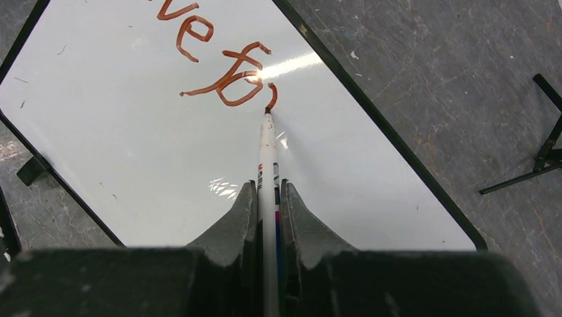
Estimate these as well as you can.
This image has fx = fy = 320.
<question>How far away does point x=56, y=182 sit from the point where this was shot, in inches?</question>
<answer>10.4 inches.</answer>
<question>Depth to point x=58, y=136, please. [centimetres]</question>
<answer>22.8 centimetres.</answer>
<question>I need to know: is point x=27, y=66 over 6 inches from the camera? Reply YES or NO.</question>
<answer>YES.</answer>
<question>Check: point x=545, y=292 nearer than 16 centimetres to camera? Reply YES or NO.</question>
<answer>NO.</answer>
